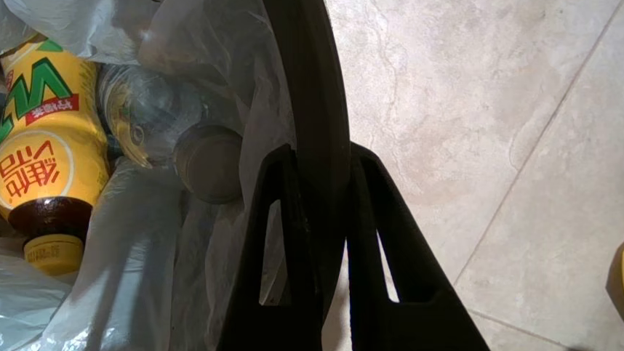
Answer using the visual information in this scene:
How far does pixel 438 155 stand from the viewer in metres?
0.467

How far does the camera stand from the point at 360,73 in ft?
1.405

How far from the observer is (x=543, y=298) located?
21.28 inches

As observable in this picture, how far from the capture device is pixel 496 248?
511 millimetres

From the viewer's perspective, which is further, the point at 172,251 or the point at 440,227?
the point at 440,227

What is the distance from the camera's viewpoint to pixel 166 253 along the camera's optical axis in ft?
0.660

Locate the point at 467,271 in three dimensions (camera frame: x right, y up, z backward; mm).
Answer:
(165, -103, -513)

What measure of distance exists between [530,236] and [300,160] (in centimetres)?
46.8

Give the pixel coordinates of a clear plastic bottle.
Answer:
(158,124)

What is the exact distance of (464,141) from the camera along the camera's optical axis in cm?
46.6

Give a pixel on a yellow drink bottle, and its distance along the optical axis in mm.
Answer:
(45, 152), 264 mm

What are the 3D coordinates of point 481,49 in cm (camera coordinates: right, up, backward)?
(15.4, 11.7, -44.1)

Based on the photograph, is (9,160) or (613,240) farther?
(613,240)

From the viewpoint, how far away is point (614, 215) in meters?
0.522

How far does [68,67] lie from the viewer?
0.298m

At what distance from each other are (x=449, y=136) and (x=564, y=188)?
5.70 inches

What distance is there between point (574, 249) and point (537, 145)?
135 mm

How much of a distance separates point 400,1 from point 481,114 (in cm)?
13.4

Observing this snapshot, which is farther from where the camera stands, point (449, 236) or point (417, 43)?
point (449, 236)
